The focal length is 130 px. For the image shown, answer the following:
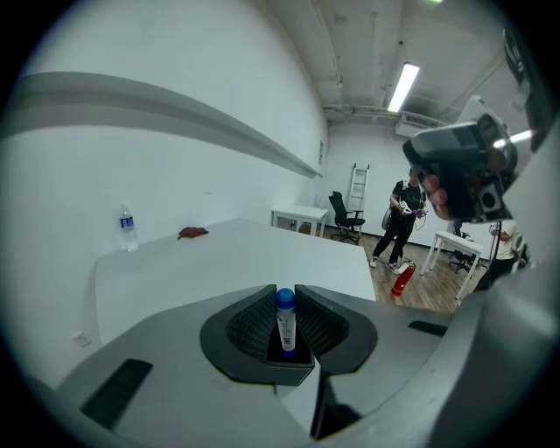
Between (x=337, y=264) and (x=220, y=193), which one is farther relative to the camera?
(x=220, y=193)

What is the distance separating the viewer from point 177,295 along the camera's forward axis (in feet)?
0.90

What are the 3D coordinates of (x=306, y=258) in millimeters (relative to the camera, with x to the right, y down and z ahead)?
(112, 152, 560)

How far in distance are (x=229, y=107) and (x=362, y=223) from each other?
8.596ft

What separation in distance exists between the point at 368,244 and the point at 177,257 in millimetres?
3053

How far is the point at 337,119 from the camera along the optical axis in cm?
251.6

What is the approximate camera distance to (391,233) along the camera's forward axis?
161.2cm

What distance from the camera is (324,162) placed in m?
2.83

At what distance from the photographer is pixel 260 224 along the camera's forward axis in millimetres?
932

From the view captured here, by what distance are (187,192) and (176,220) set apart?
16.0 cm

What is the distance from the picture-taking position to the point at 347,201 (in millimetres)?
3024

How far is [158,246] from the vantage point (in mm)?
456

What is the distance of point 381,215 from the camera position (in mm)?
2725

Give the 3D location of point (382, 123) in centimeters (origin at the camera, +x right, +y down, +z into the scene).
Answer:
(245.4, -241.8, 225.0)

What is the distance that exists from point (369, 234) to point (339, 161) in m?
1.95

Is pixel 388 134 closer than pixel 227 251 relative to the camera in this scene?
No

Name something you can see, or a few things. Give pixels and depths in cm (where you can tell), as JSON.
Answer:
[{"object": "black square pen holder", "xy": [289, 360]}, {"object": "marker", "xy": [285, 320], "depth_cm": 10.1}]

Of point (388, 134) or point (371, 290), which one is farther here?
point (388, 134)
